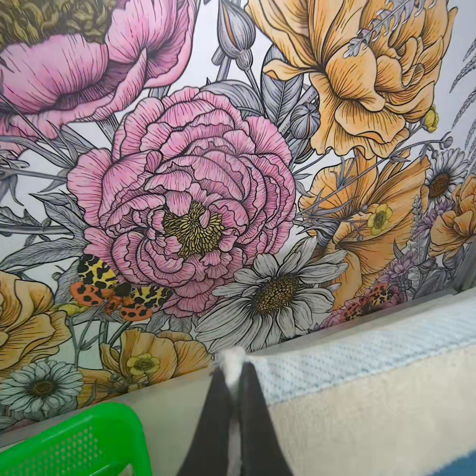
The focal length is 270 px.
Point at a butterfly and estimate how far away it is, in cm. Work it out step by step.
Location: (97, 288)
Edge pixels: (78, 276), (156, 310)
Size in pixels = sqrt((156 - 78)^2 + (310 - 276)^2) = 85 px
Actual size ≈ 13.6 cm
Distance = focal length * actual size / size in pixels = 270 * 13.6 / 85 = 43.2 cm
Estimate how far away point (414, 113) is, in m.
0.454
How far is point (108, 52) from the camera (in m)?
0.296
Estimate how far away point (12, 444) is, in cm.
46.4
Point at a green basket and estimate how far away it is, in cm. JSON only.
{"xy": [97, 442], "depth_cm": 40.3}
